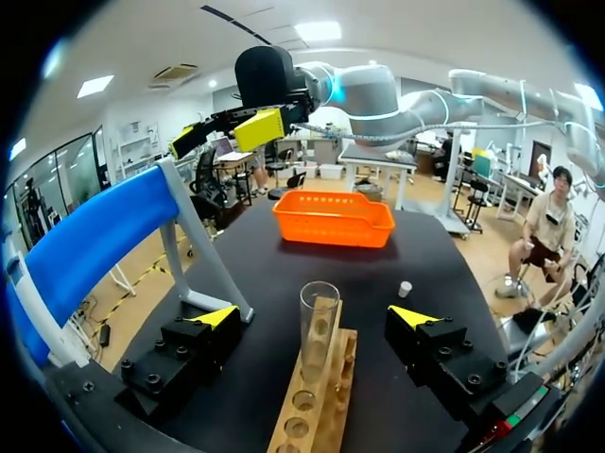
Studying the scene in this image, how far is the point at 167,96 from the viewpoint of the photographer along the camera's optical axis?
3007 millimetres

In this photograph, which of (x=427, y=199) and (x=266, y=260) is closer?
(x=266, y=260)

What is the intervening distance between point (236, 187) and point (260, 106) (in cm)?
256.1

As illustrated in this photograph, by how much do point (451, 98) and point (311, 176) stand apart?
11.004ft

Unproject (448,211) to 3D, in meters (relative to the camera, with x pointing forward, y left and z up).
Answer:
(2.091, -1.714, 0.302)

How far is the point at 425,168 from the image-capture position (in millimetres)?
4242

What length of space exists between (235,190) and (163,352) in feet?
9.032

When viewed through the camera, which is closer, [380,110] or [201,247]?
[201,247]

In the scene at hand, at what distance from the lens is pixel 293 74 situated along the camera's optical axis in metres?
0.185

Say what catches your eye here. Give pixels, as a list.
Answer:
- upright tube [319, 327]

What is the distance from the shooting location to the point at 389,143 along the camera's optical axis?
32.2cm

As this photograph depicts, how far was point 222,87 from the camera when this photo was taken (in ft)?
13.530

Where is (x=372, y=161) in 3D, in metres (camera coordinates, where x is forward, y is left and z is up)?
(1.560, -0.513, 0.626)

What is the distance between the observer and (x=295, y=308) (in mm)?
337

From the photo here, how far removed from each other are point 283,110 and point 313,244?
1.266 ft

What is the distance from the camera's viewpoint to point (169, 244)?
0.254 m

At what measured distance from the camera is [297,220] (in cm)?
47.0

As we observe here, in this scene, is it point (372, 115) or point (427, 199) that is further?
point (427, 199)
